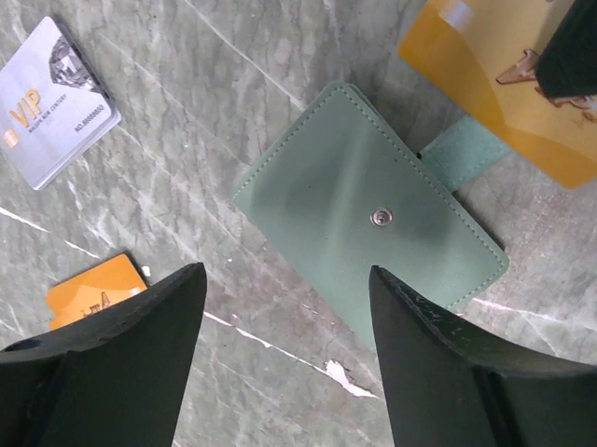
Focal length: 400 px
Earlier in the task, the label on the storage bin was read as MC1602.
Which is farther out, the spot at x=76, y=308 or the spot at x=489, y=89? the spot at x=76, y=308
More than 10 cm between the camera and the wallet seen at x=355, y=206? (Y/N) Y
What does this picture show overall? Two dark gripper fingers reach over a grey marble-patterned surface holding a grey-green snap wallet, a pale card and orange cards.
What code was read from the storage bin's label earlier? The code read from the label was MC1602.
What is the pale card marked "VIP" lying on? It is lying on the grey marble-patterned surface.
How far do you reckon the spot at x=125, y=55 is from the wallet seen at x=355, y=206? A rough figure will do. 13 cm
